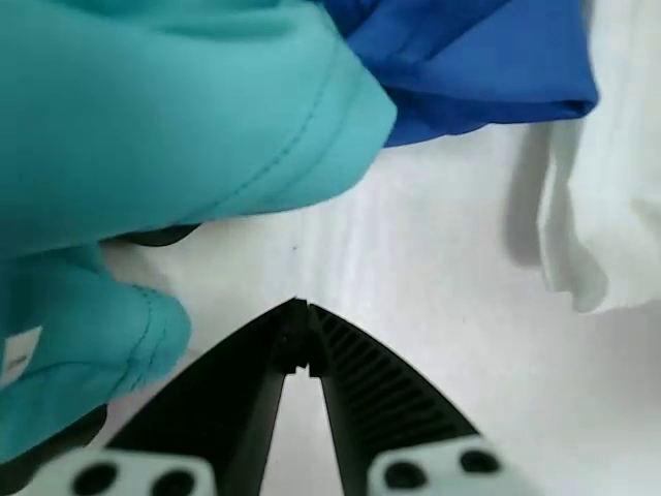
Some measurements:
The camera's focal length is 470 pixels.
Q: Which lies at a shorter distance from the camera: the white shirt near (609,186) or the teal shirt near (156,115)? Format: JSON
A: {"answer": "teal shirt"}
Q: Need the farther of the spot at pixel (130,478) and the spot at pixel (464,187) from the camera. Format: JSON
A: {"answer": "spot at pixel (464,187)"}
Q: How far from the camera would you say the spot at pixel (248,66) is in mm? Format: JSON
A: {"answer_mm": 72}
